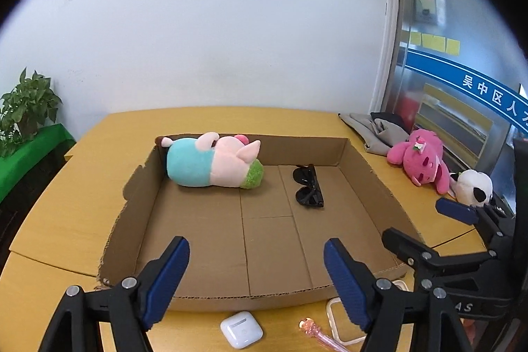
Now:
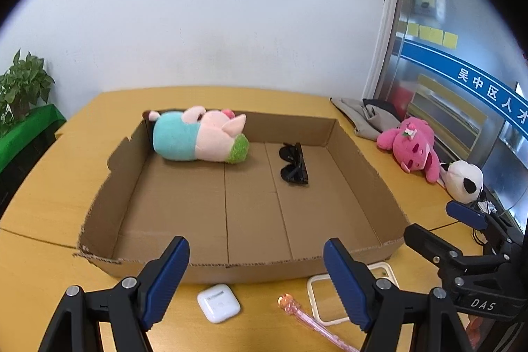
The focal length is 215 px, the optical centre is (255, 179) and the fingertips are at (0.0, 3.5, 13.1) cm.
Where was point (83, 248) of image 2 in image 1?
[103, 281]
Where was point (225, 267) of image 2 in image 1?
[250, 298]
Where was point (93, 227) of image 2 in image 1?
[111, 258]
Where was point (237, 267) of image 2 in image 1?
[262, 298]
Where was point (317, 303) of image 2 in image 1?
[337, 325]
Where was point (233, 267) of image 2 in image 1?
[257, 297]
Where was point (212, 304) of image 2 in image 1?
[235, 331]
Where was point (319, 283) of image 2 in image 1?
[338, 304]
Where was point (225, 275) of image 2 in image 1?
[247, 302]
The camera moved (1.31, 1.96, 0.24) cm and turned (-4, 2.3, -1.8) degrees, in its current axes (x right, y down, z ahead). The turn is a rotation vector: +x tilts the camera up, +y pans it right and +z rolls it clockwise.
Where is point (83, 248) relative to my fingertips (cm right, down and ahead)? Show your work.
In image 1: (103, 281)
Lens distortion: too large to triangulate
Depth by eye ≈ 18.0 cm
Right of the camera ≈ -20.0 cm
Down from the camera ≈ 8.0 cm
From the fingertips = (right, down, depth) - fingertips = (-20.0, 8.0, 18.0) - (0.0, 3.5, 13.1) = (-20.0, 4.5, 4.9) cm
Between the fingers? no
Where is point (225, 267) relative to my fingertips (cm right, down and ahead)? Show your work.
In image 1: (250, 298)
Lens distortion: too large to triangulate
Depth by eye ≈ 20.3 cm
Right of the camera ≈ -3.0 cm
Down from the camera ≈ 8.9 cm
From the fingertips = (right, down, depth) - fingertips = (-3.0, 8.9, 20.3) - (0.0, 3.5, 13.1) = (-3.0, 5.4, 7.2) cm
Between the fingers? no
